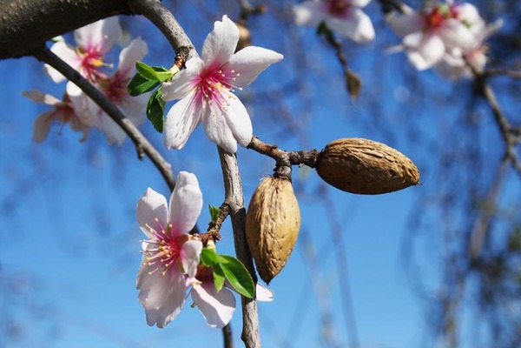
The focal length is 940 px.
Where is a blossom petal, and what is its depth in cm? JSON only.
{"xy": [185, 203], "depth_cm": 29.8}
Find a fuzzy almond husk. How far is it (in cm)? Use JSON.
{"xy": [272, 225], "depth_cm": 27.5}
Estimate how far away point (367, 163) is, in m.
0.29
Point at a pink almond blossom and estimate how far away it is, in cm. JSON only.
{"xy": [168, 248], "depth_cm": 30.7}
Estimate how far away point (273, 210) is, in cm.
27.8
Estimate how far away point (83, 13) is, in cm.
32.3
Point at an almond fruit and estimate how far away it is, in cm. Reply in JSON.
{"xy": [366, 167], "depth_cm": 29.2}
